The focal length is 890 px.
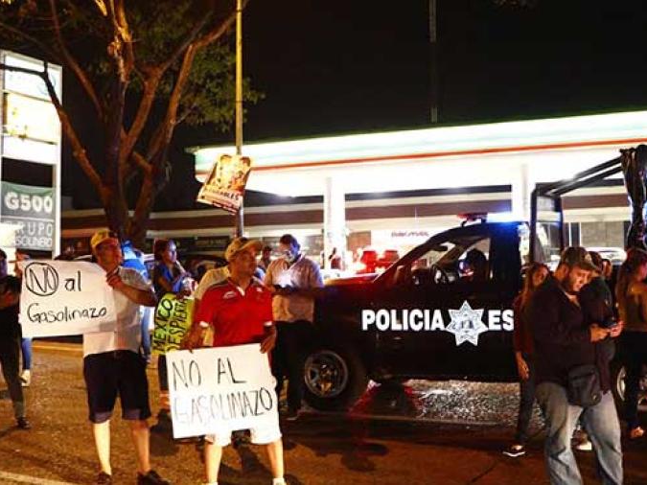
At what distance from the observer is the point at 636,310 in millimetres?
8000

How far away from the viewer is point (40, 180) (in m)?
45.8

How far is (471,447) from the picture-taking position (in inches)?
315

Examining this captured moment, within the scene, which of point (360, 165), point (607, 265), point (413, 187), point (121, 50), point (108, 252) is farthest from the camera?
point (413, 187)

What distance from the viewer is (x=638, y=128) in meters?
16.7

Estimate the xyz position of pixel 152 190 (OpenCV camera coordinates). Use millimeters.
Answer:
(-3472, -1063, 18063)

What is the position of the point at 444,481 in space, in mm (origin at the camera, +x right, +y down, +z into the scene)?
(923, 1828, 6827)

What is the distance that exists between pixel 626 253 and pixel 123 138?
38.5 feet

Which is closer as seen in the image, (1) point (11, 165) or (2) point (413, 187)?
(2) point (413, 187)

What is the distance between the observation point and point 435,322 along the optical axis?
899 cm

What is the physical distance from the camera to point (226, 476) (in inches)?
275

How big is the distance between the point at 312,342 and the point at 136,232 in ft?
29.7

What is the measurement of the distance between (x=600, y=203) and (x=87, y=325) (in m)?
26.0

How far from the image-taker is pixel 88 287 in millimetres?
6418

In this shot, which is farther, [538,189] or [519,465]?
[538,189]

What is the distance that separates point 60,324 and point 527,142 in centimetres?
1307

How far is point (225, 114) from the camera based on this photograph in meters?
20.0

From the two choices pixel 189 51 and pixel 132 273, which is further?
pixel 189 51

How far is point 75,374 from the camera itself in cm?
1268

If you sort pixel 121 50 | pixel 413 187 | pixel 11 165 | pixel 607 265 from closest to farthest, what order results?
pixel 607 265 → pixel 121 50 → pixel 413 187 → pixel 11 165

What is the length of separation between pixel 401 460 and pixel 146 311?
5.99m

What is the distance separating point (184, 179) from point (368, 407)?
4338 centimetres

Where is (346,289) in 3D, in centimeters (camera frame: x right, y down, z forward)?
(24, 50, 945)
